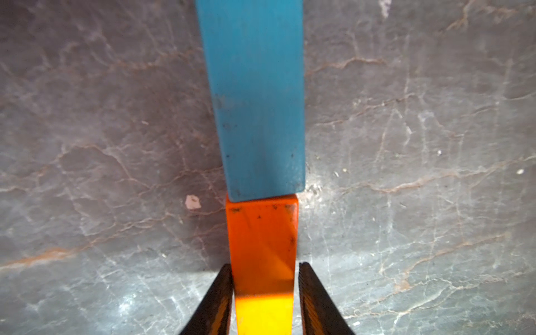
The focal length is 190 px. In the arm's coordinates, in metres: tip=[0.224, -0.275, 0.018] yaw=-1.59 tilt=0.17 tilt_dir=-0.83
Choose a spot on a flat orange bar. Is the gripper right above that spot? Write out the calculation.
Flat orange bar: at (262, 237)
Where the gripper would land: (266, 272)
Error right in the picture ≈ -0.003 m
Error up in the picture ≈ 0.027 m
Picture right, in the arm's axes = (cos(yaw), sin(yaw)) = (cos(-1.59), sin(-1.59)) = (-0.019, -1.000)
Picture up, in the arm's axes = (-sin(yaw), cos(yaw)) = (1.000, -0.019)
Move = error right * picture right + error up * picture up = -0.003 * (-0.019, -1.000) + 0.027 * (1.000, -0.019) = (0.027, 0.002) m
New position = tip + move = (0.224, -0.275) + (0.027, 0.002) = (0.251, -0.273) m
Distance to move = sqrt(0.027^2 + 0.002^2) = 0.027 m
Lined up (within 0.02 m)? 0.027 >= 0.02, so no
